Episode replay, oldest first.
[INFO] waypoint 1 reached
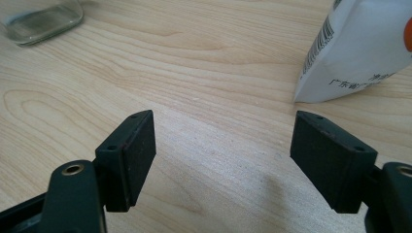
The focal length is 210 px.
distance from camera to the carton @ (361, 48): 11 cm
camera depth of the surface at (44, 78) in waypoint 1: 17 cm
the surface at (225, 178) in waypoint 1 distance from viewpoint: 12 cm
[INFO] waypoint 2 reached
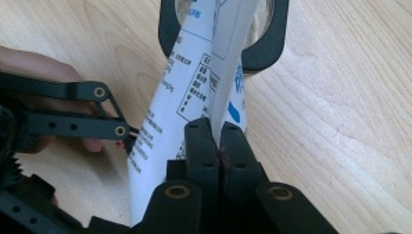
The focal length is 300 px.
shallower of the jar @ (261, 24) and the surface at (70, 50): The jar @ (261, 24)
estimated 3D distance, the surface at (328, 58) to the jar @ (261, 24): 11 cm
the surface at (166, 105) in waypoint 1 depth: 15 cm
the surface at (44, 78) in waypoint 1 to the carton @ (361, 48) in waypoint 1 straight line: 22 cm
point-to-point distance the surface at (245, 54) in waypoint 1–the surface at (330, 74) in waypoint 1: 7 cm
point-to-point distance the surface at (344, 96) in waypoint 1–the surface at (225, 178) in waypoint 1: 11 cm
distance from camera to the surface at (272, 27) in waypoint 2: 18 cm
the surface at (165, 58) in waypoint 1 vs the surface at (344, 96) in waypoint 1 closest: The surface at (344, 96) in waypoint 1
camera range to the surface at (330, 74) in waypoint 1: 13 cm
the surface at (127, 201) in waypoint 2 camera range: 25 cm
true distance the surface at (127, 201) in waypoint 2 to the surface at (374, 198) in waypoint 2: 22 cm
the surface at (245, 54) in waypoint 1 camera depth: 18 cm
